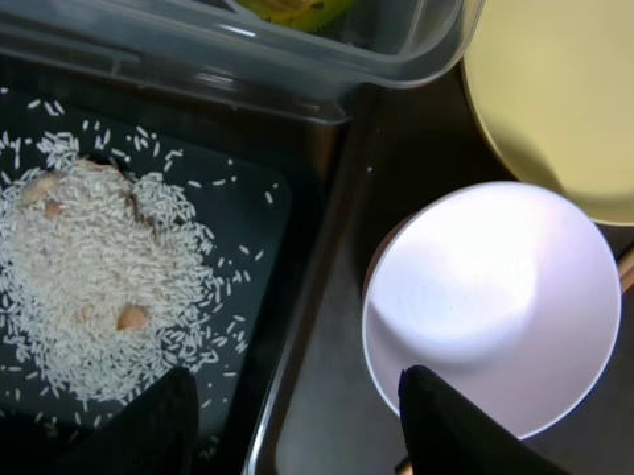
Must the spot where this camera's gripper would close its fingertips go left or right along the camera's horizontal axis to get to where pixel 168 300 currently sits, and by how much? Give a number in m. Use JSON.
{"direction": "left", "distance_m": 0.069}

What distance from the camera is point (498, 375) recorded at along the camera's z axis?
9.09 inches

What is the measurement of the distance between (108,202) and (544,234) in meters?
0.207

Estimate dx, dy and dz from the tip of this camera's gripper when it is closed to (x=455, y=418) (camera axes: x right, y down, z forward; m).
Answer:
(0.028, -0.005, -0.026)

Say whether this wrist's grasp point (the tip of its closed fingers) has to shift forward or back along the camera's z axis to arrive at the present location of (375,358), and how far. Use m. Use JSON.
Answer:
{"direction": "forward", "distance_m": 0.103}

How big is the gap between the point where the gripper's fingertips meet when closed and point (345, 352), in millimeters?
141

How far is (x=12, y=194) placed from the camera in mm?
195

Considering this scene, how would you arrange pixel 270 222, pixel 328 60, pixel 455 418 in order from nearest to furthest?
pixel 455 418 → pixel 328 60 → pixel 270 222

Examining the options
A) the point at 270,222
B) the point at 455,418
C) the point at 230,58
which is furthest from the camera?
the point at 270,222

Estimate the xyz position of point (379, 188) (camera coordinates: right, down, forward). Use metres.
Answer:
(0.032, -0.026, 0.223)

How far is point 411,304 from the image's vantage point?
0.232m

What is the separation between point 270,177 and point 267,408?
0.401 feet

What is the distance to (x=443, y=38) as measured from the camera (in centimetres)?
11.6

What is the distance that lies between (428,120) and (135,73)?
0.145 metres

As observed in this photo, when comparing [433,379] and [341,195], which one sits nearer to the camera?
[433,379]

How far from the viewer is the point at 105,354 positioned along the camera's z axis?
0.211 m

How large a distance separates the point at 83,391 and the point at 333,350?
13.1cm

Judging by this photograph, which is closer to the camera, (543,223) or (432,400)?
(432,400)

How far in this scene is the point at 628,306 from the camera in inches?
9.98

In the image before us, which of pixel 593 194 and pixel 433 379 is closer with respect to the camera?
pixel 433 379

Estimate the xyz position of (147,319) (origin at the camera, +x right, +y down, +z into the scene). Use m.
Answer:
(-0.085, 0.041, 0.211)

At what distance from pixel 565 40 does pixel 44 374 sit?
12.48 inches

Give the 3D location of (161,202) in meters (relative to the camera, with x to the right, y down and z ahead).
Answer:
(-0.076, -0.017, 0.206)

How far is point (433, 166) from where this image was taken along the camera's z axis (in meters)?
0.226

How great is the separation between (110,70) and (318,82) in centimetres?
9.8

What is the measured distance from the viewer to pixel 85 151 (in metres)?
0.199

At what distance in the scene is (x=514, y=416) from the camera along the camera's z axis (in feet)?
0.685
